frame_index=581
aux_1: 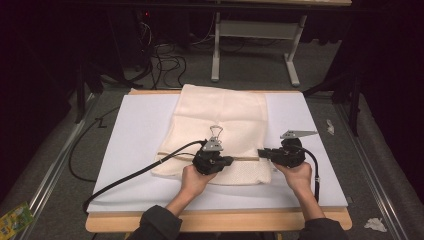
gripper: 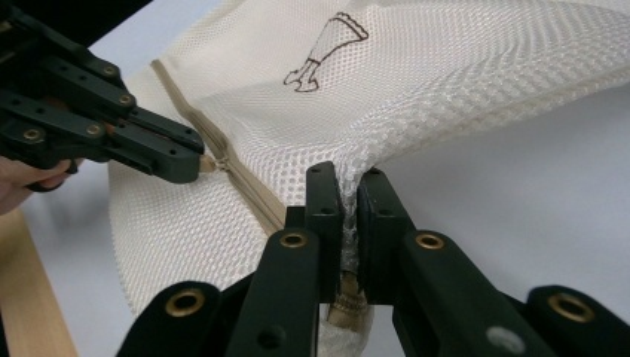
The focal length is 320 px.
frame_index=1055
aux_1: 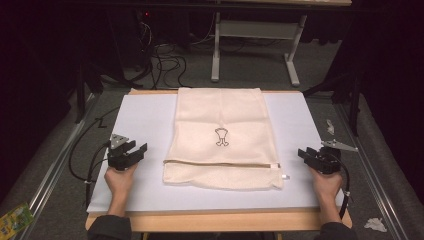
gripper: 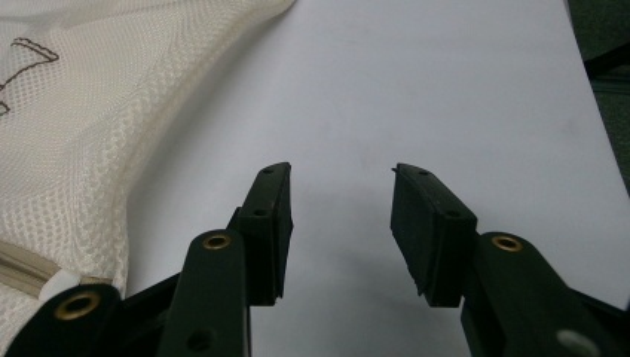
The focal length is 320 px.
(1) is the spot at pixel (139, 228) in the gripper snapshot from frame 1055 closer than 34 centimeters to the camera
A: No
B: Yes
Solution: B: Yes
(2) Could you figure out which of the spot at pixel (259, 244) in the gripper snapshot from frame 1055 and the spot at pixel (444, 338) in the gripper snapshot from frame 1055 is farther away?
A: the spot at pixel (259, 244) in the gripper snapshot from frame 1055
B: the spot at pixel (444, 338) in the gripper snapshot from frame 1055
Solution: B: the spot at pixel (444, 338) in the gripper snapshot from frame 1055
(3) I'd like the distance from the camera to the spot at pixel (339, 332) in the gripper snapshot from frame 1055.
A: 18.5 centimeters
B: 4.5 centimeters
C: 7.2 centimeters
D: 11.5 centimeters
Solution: D: 11.5 centimeters
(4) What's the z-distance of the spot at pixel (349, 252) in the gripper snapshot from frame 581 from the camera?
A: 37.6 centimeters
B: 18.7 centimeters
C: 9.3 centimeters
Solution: C: 9.3 centimeters
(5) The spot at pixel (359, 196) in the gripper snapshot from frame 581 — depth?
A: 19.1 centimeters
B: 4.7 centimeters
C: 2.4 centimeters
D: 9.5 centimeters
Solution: D: 9.5 centimeters
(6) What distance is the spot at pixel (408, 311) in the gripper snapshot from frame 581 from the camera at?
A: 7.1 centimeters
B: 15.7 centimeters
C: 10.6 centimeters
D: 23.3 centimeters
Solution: A: 7.1 centimeters
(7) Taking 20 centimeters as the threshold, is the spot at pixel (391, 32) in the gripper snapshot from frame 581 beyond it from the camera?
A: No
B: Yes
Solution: B: Yes
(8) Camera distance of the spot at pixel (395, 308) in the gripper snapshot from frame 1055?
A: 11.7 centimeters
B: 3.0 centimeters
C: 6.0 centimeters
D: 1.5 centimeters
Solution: A: 11.7 centimeters
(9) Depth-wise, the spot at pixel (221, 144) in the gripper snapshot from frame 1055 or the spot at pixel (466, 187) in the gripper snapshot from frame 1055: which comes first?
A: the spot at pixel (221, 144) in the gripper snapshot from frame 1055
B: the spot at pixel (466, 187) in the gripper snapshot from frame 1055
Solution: B: the spot at pixel (466, 187) in the gripper snapshot from frame 1055
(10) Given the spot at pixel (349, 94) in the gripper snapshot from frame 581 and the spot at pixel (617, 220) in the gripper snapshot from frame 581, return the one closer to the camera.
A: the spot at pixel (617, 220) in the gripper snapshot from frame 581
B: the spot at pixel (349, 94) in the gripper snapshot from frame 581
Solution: A: the spot at pixel (617, 220) in the gripper snapshot from frame 581
